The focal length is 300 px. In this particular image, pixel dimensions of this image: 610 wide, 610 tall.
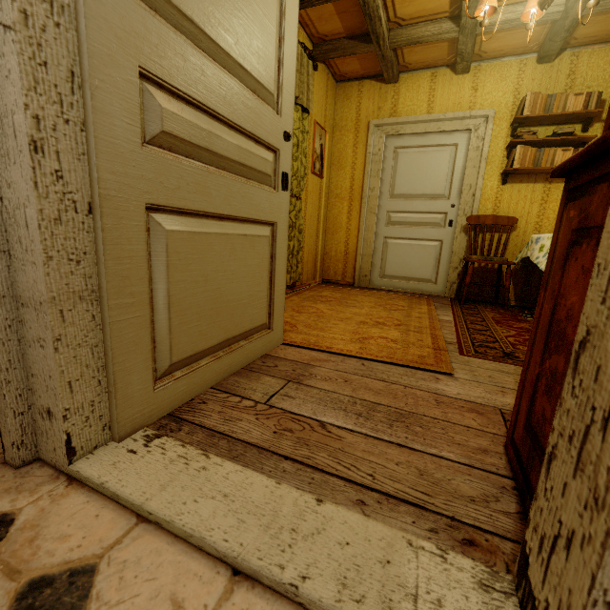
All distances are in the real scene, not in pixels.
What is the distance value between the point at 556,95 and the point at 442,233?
1.77 m

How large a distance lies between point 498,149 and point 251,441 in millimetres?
4464

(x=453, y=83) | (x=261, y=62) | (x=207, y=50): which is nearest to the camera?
(x=207, y=50)

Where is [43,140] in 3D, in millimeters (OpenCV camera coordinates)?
(-601, -378, 701)

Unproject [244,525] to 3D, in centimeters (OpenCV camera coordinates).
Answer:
(-14, 52, 71)

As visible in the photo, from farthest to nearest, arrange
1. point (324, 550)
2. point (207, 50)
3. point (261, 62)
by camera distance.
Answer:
point (261, 62) > point (207, 50) > point (324, 550)

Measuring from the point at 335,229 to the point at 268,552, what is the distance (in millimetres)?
4496

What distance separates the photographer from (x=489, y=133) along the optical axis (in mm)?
3750

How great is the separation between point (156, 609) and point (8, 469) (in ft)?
2.14

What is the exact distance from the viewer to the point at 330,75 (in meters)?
4.17

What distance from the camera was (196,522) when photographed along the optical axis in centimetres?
71

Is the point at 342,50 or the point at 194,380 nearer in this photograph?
the point at 194,380

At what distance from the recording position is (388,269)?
4.61 m

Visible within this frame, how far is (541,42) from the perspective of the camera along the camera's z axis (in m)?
3.32

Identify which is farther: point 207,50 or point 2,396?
point 207,50

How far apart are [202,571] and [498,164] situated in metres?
4.73

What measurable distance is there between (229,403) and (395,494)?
0.71 meters

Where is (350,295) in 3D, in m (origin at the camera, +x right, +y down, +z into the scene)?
(0.57, -0.11, 3.85)

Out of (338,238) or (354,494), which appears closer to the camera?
(354,494)

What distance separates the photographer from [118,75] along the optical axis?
0.80m

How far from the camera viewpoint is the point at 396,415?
4.16 ft

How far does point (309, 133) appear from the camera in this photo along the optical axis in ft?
12.6

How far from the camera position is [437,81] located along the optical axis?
3912 millimetres
